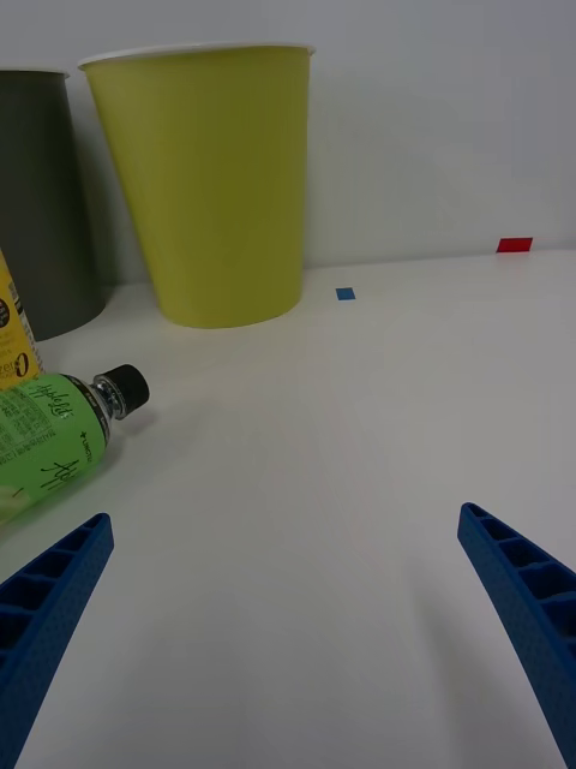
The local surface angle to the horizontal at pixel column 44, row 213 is 85 deg.
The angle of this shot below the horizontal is 31 deg.
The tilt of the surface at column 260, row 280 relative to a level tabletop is 84 deg.
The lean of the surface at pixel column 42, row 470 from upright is 3 deg.
